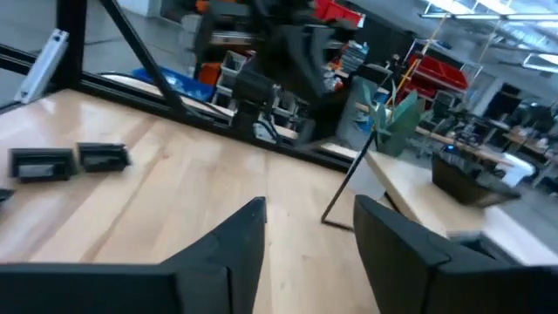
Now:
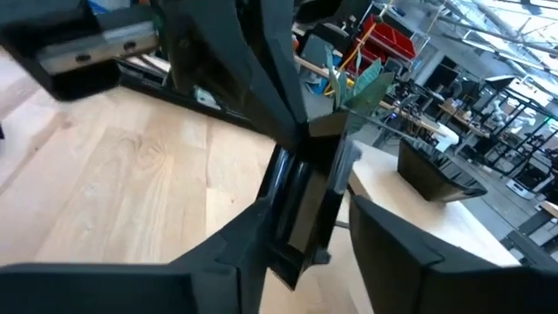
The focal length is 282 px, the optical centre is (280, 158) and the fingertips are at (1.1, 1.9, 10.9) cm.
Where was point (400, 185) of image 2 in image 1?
[436, 193]
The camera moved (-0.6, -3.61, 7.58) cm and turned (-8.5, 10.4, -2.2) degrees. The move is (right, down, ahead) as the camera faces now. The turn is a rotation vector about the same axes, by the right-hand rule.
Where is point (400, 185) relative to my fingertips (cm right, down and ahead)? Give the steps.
In image 1: (436, 193)
Lens distortion: small
Without the rotation = (436, 193) rotated by (8.5, -10.4, 2.2) degrees = (373, 154)
Parallax in y = 154 - 185 = -31 px
Pixels from centre = 154 - 158 = -4 px
Depth = (focal length * move down - pixels from centre * move ahead) / parallax = (282 * (-3.61) - (-4) * 7.58) / (-31) = (-1018.02 - (-30.32)) / (-31) = -987.7 / (-31) = 31.9 cm
Right of the camera = (x - centre x) * depth / focal length = (400 - 280) * 31.9 / 282 = 13.6 cm
Down from the camera = (y - centre y) * depth / focal length = (185 - 158) * 31.9 / 282 = 3.1 cm
Offset = (right, down, depth) - fingertips = (13.6, 3.1, 31.9) - (1.1, 1.9, 10.9) = (12.5, 1.2, 21.0) cm
Between the fingers? no
